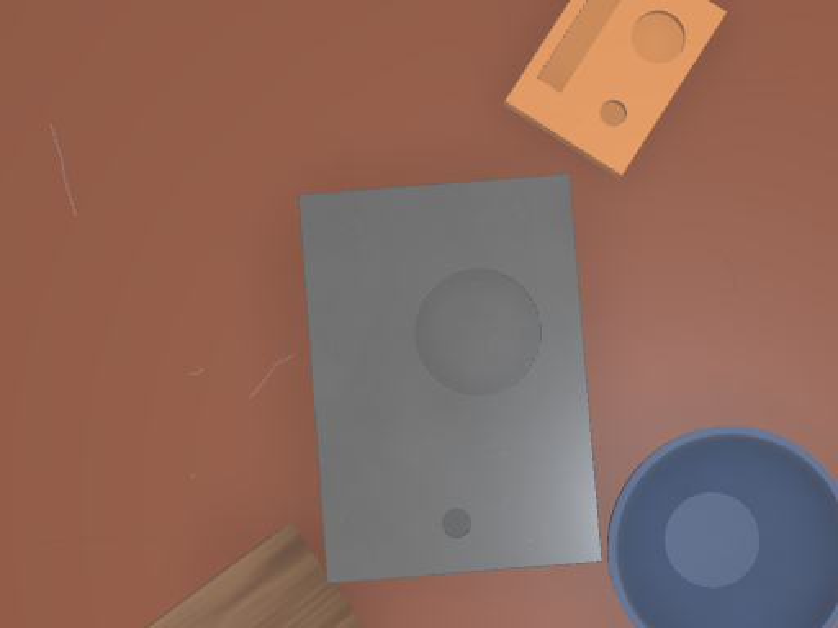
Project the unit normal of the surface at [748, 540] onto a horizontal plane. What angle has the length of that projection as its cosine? Approximately 90 deg
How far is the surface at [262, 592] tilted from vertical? Approximately 46 deg
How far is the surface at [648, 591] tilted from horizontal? Approximately 47 deg
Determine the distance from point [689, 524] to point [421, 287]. Approximately 18 centimeters
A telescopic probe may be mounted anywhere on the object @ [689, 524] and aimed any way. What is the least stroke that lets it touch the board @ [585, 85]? Approximately 12 centimeters
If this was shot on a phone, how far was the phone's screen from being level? Approximately 3 deg
